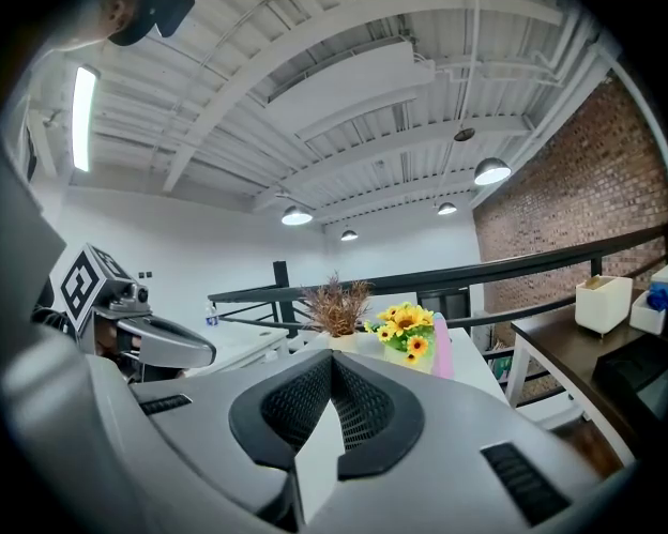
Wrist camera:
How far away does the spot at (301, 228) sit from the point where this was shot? I'd estimate 484.3 cm.
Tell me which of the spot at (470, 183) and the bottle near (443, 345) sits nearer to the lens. The closer one is the bottle near (443, 345).
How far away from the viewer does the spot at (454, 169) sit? Roughly 287.3 cm.
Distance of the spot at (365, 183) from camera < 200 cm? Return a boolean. false
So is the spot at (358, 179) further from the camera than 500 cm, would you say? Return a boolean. false
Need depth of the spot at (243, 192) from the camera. The depth is 295.4 cm.
